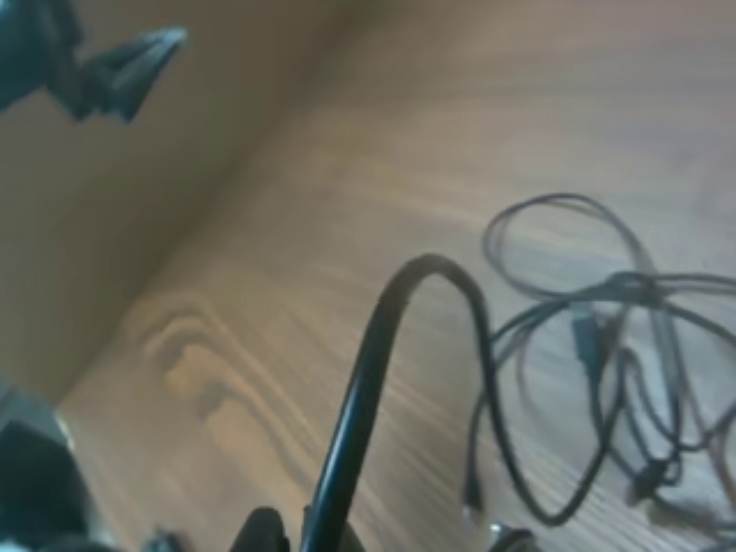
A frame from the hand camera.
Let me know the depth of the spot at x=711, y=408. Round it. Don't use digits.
forty-one centimetres
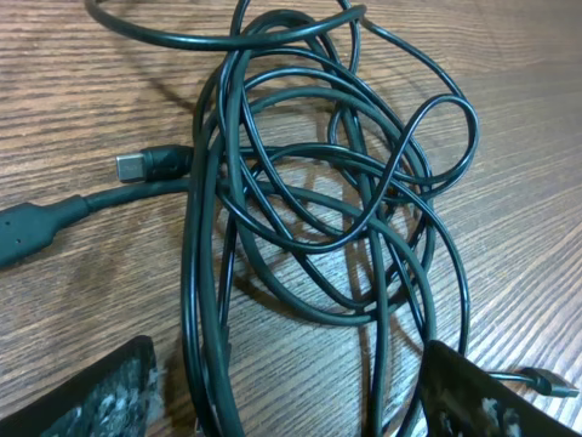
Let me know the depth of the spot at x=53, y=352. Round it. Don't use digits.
ten centimetres
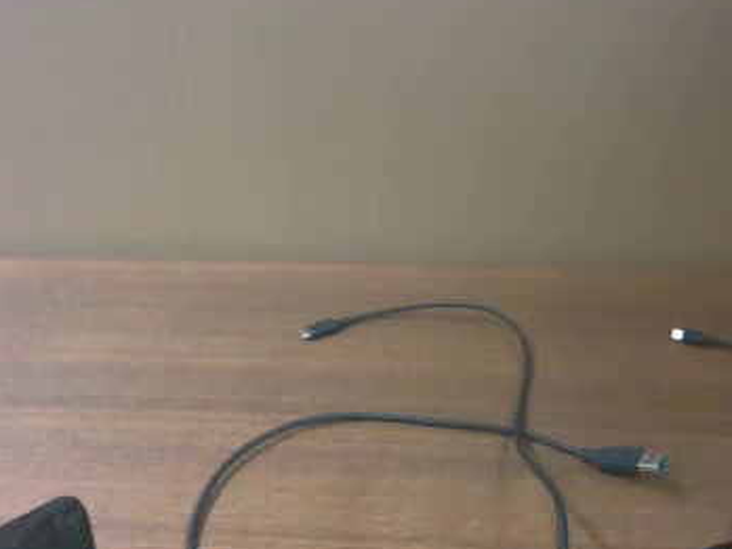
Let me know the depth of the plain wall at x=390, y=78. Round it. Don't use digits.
fifty-nine centimetres
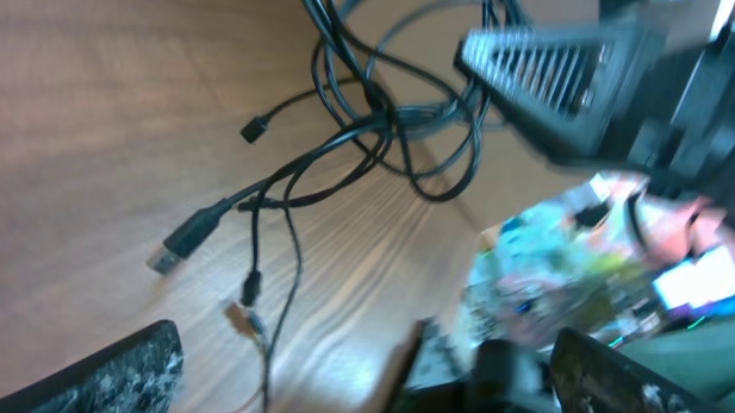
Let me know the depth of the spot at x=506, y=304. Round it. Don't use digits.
two hundred fifty centimetres
